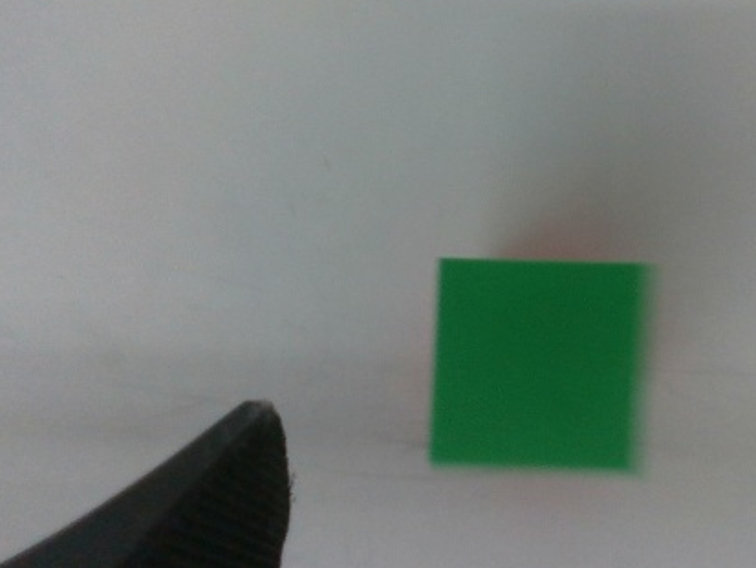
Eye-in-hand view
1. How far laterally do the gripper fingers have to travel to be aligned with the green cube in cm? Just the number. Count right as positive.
+0.5
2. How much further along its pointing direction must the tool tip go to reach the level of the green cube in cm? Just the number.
8.9
